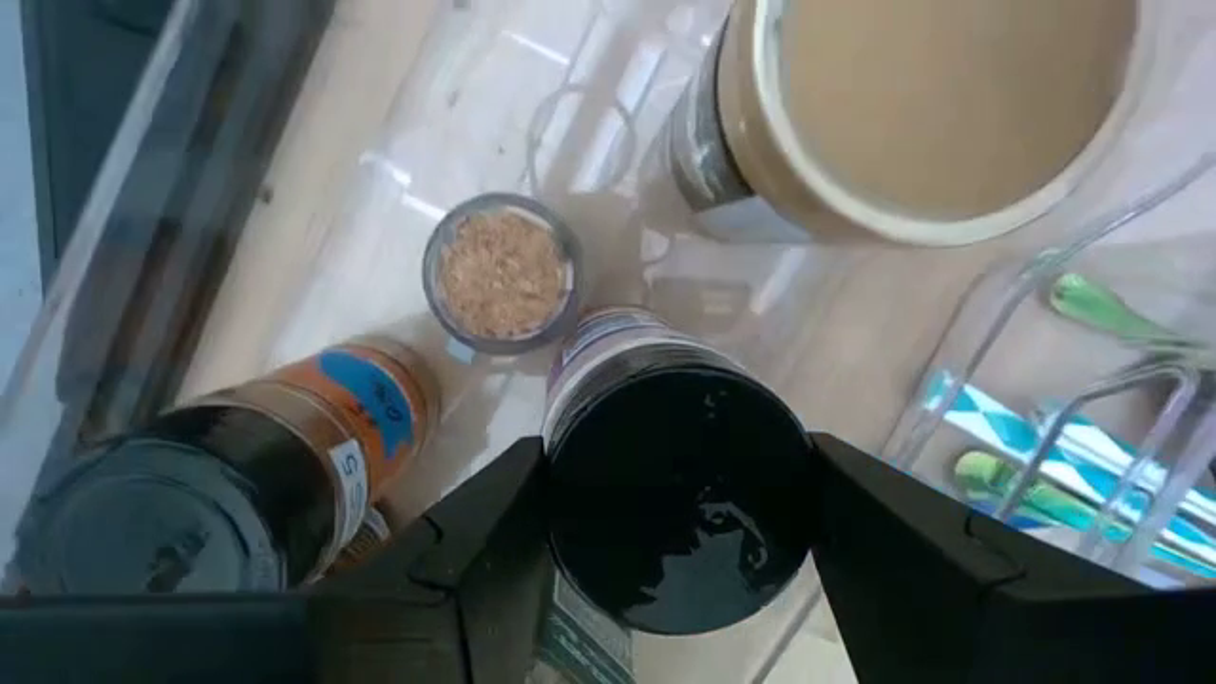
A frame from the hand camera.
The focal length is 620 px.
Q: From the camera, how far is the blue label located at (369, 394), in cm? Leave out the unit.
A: 15.7
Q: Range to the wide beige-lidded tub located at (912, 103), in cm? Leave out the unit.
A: 8.8
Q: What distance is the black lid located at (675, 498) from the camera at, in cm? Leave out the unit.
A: 9.0
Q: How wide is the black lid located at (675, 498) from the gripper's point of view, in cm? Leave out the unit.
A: 3.7
